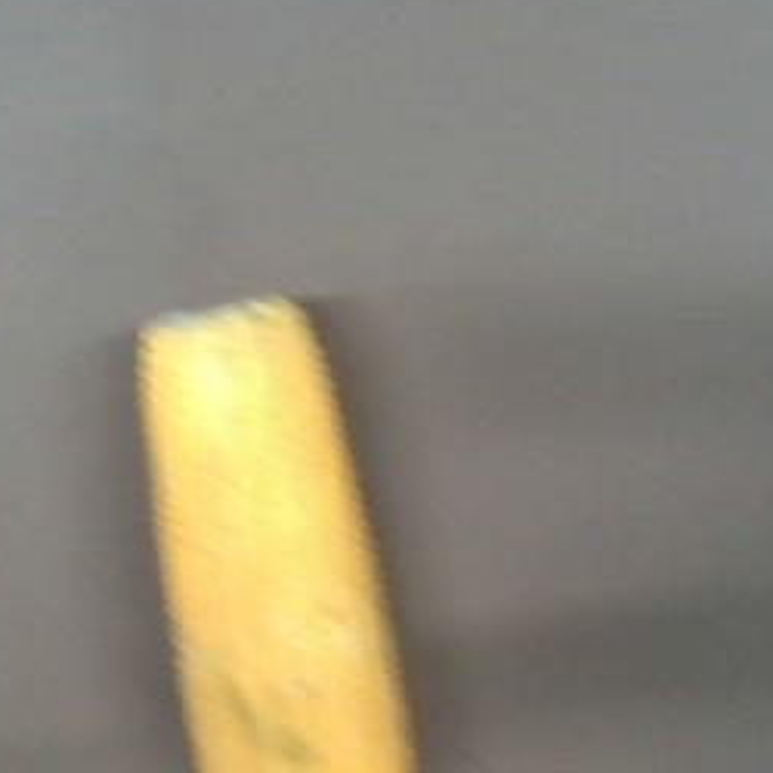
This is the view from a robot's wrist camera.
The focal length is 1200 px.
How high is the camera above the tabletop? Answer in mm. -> 296mm.
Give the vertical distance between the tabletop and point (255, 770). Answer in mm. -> 43mm.
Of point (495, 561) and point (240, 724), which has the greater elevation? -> Point (240, 724).
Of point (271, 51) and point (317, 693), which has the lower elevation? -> Point (271, 51).
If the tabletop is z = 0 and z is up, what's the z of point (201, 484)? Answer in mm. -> 42mm.
